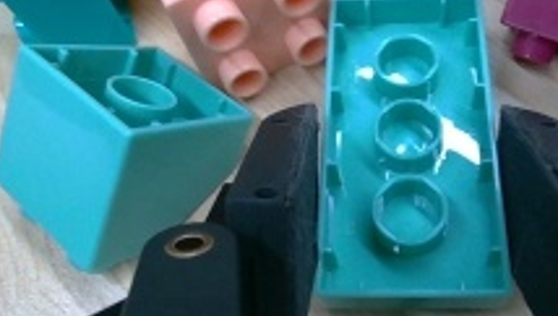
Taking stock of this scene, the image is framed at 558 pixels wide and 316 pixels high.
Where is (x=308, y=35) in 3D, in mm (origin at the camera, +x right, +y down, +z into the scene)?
(6, -23, 106)

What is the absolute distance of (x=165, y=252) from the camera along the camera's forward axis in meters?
0.073

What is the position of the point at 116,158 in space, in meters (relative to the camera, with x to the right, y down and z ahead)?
(-0.026, 0.000, 0.095)

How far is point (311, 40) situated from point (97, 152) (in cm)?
4.5

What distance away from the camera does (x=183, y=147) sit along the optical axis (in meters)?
0.105

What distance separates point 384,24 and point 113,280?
0.073 meters

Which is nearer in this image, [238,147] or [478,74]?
[478,74]

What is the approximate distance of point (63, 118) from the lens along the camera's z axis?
0.102 m

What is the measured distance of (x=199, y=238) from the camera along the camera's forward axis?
76 mm

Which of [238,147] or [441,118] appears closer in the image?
[441,118]

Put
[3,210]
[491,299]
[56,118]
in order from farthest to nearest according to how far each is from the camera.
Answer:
[3,210] > [56,118] > [491,299]

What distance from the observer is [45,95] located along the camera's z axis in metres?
0.104

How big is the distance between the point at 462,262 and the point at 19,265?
0.089 metres

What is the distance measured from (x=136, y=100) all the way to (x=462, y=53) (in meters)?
0.063

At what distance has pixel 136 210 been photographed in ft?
0.342

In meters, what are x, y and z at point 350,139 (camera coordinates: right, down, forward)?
(0.013, -0.003, 0.097)

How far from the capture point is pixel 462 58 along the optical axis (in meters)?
0.099

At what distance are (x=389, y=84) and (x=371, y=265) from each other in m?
0.030

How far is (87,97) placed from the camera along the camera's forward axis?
0.321 ft

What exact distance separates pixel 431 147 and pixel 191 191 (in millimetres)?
49

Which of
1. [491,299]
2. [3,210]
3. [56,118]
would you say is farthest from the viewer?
[3,210]

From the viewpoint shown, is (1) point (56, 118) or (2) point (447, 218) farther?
(1) point (56, 118)

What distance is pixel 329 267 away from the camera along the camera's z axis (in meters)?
0.089
